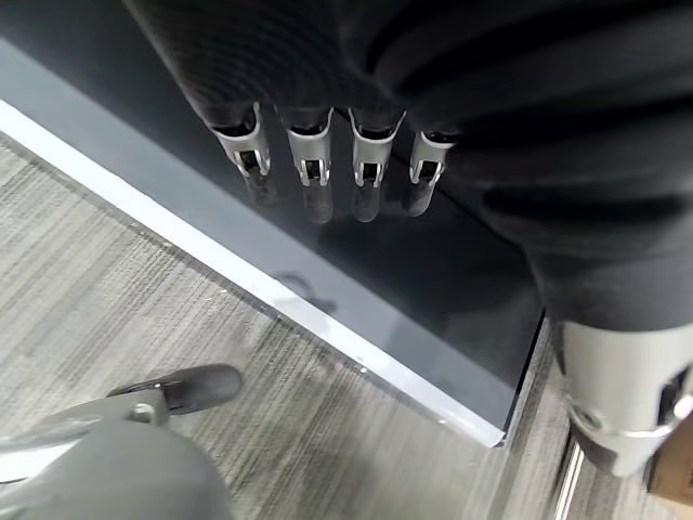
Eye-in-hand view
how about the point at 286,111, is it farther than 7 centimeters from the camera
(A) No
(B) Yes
B
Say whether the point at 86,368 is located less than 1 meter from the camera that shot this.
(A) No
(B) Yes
B
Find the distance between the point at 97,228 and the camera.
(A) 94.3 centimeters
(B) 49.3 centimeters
B
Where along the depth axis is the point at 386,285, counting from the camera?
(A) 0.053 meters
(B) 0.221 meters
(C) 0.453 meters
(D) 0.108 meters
C
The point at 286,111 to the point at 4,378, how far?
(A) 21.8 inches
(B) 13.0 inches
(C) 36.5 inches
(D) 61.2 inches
A
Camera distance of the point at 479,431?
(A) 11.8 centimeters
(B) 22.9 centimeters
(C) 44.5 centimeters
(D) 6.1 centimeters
C
